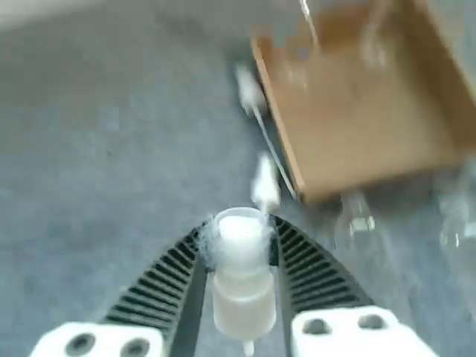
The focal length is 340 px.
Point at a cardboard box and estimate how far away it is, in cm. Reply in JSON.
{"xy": [359, 124], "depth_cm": 30.8}
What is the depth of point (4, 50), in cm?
39.7
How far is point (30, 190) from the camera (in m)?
0.339
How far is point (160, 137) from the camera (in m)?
0.335
